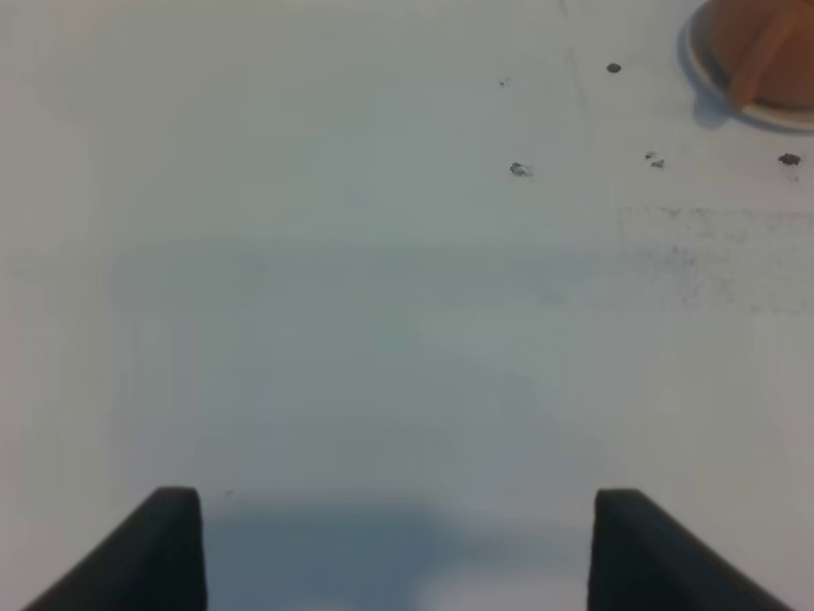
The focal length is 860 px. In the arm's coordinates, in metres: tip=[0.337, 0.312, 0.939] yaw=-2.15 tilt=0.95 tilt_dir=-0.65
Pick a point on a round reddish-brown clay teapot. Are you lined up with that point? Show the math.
Round reddish-brown clay teapot: pixel (769, 27)
Where the gripper would land, going straight down: below the image
Offset right in the image ≈ 0.196 m
Offset up in the image ≈ 0.285 m
Image right, in the arm's axes = (cos(yaw), sin(yaw)) = (cos(-2.15), sin(-2.15)) = (-0.547, -0.837)
Image up, in the arm's axes = (-sin(yaw), cos(yaw)) = (0.837, -0.547)
Move = offset right · image right + offset up · image up = 0.196 · (-0.547, -0.837) + 0.285 · (0.837, -0.547) = (0.131, -0.320) m
Target = tip + move = (0.337, 0.312) + (0.131, -0.320) = (0.468, -0.008) m
Distance to move = √(0.131² + (-0.320)²) = 0.346 m
Lined up (within 0.02 m)? 0.346 ≥ 0.02, so no
